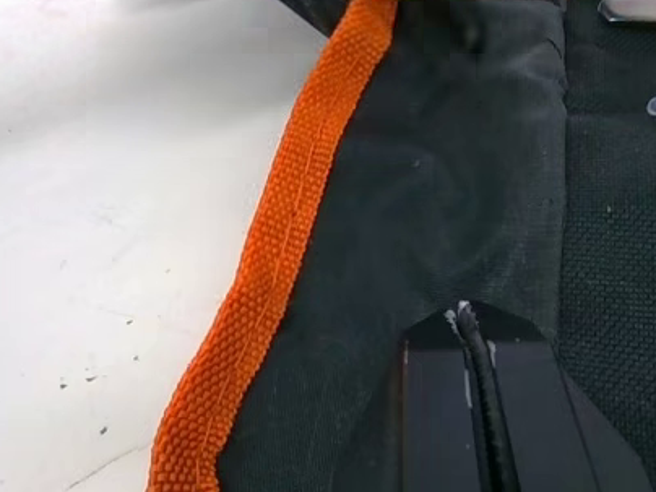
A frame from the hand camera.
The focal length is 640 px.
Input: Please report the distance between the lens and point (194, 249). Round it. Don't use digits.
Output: thirteen centimetres
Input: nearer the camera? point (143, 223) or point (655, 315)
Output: point (655, 315)
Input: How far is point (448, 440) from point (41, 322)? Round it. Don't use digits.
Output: nine centimetres
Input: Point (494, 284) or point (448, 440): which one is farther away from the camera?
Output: point (494, 284)
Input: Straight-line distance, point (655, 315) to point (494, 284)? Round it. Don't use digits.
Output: three centimetres
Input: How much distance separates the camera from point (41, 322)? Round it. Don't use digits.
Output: thirteen centimetres
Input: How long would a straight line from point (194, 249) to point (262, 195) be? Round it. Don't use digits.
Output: two centimetres
